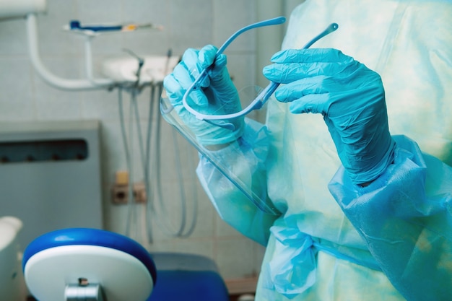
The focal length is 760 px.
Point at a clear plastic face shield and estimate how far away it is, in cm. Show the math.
Location: (224, 120)
Edge pixels: (212, 164), (264, 21)
Size in the image = sqrt((264 - 212)^2 + (164 - 21)^2) = 152 px
Real size: about 21.4 cm
Depth = focal length * real size / size in the image = 760 * 21.4 / 152 = 107.0 cm
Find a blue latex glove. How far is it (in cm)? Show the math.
Location: (339, 105)
Edge pixels: (291, 50), (389, 163)
Size in the image = sqrt((389 - 291)^2 + (163 - 50)^2) = 150 px
Real size: about 18.1 cm
Depth = focal length * real size / size in the image = 760 * 18.1 / 150 = 91.7 cm
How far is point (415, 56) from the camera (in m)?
1.009
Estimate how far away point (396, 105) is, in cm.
100.7
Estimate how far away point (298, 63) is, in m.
0.946
